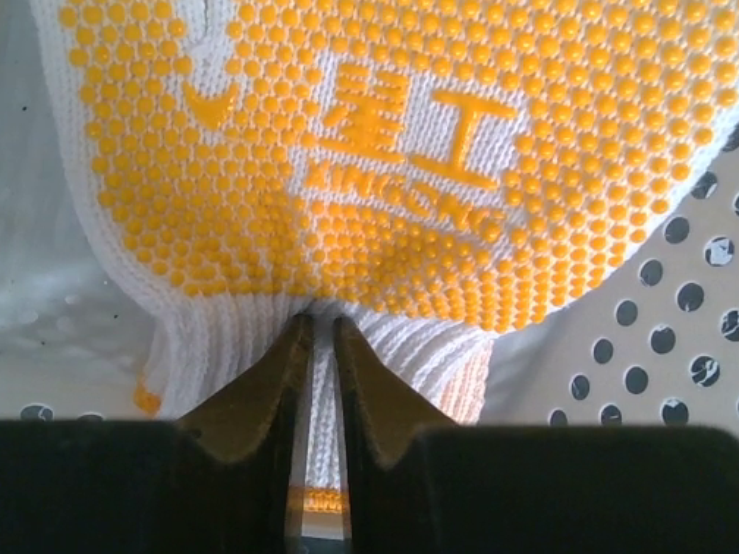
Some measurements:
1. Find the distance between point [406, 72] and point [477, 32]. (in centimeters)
1.5 cm.
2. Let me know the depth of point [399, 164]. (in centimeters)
12.3 cm.
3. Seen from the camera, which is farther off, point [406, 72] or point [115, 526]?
Point [406, 72].
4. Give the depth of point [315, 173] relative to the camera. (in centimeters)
12.5 cm.
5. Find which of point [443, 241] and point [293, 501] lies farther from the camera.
Point [443, 241].
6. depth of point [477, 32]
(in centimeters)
11.0 cm.
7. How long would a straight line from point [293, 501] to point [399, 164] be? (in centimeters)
7.1 cm.
